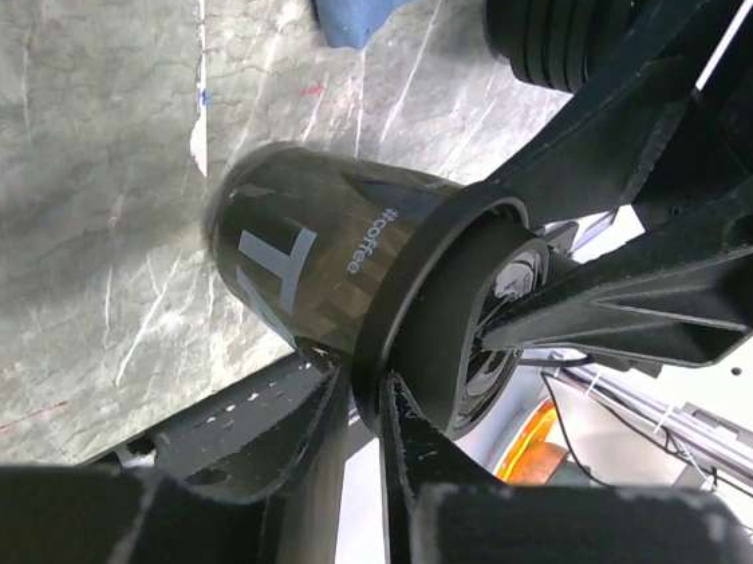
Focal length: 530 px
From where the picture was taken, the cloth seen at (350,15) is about 7 inches away.
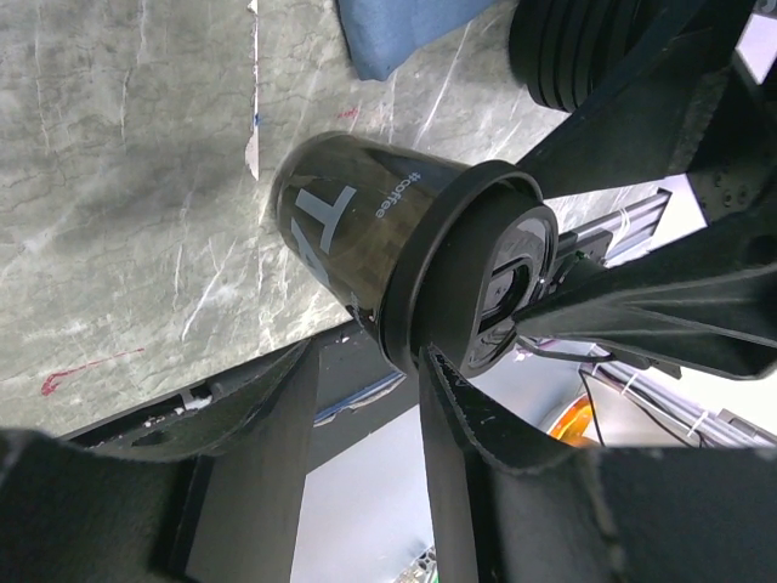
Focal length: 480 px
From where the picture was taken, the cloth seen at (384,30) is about 8 inches away.
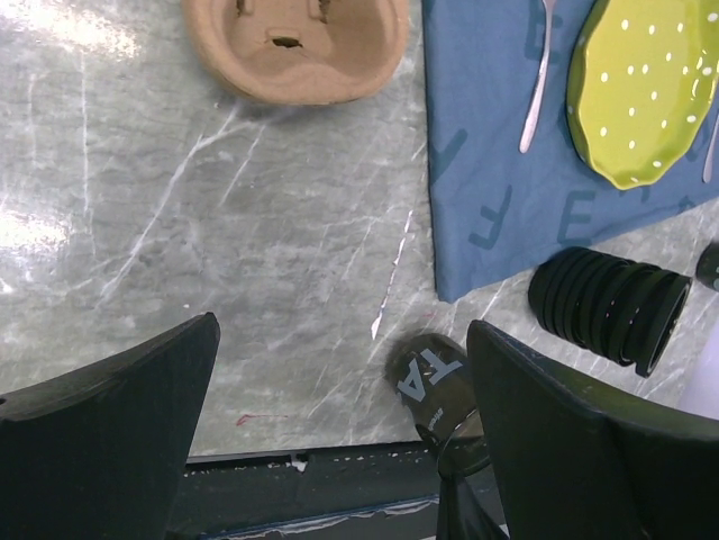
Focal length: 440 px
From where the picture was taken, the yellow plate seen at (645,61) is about 15 inches away.
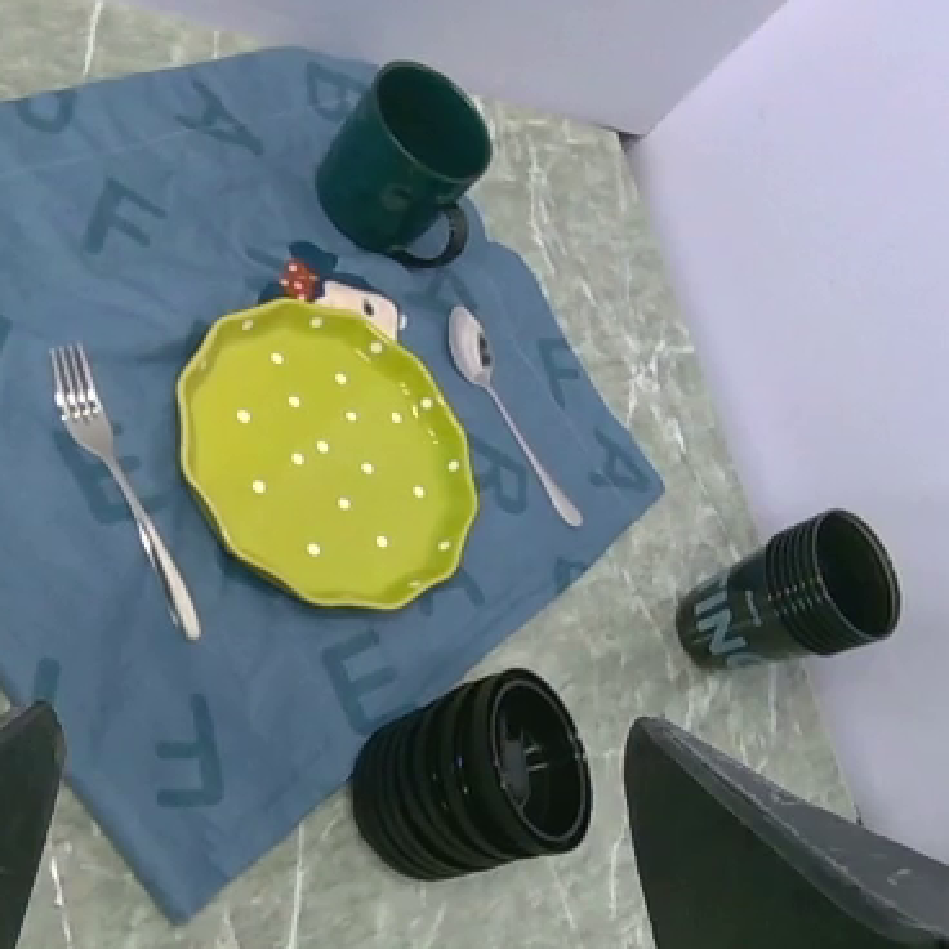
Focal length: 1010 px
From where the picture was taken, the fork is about 21 inches away.
